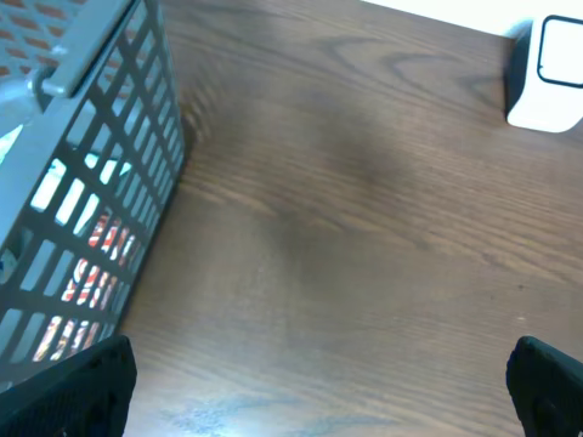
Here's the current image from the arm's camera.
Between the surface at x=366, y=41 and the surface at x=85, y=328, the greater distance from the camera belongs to the surface at x=366, y=41.
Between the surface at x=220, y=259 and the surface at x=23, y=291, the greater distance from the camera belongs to the surface at x=220, y=259.
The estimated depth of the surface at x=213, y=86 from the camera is 49.7 cm.
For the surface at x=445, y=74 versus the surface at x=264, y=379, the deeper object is the surface at x=445, y=74.
